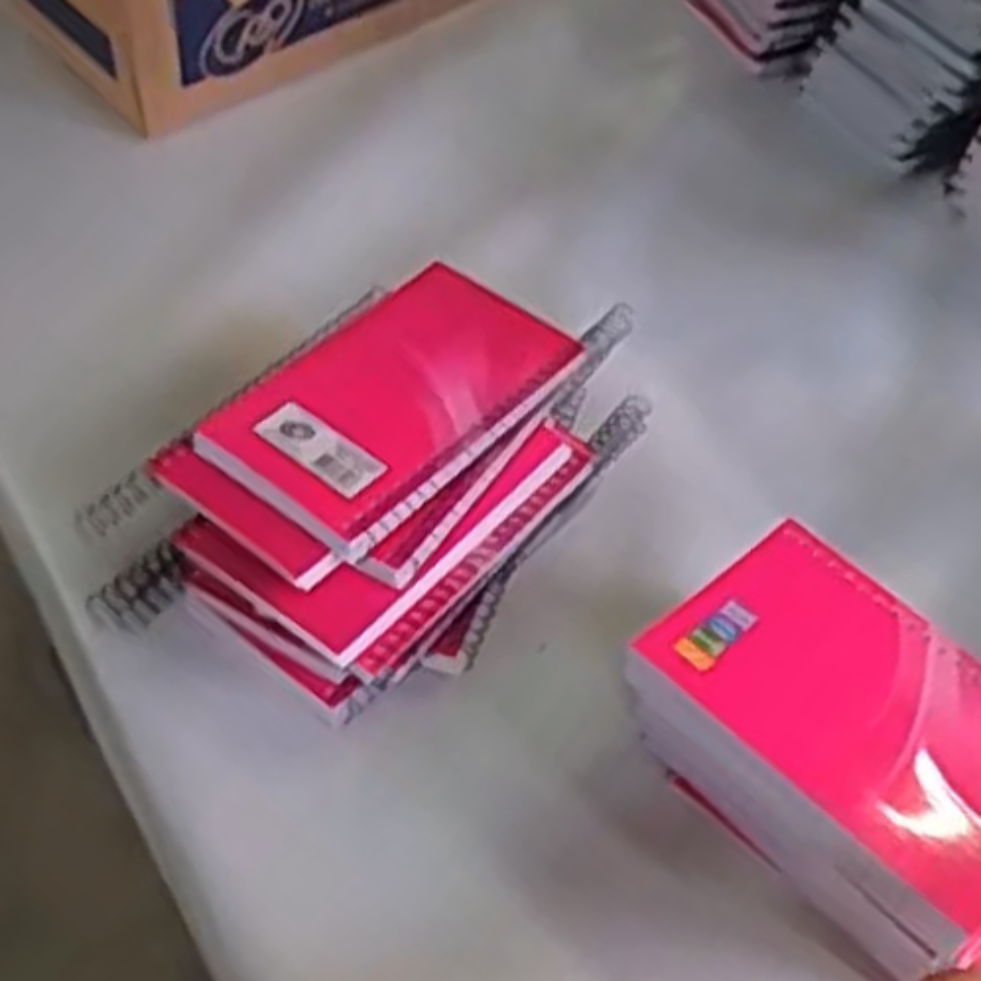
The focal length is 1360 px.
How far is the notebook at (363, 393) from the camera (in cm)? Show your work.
Endpoints: (267, 504), (506, 300)
True size ≈ 11.7 cm
Size in pixels = sqrt((506 - 267)^2 + (504 - 300)^2) = 314 px
Depth = focal length * true size / size in pixels = 1360 * 11.7 / 314 = 50.7 cm
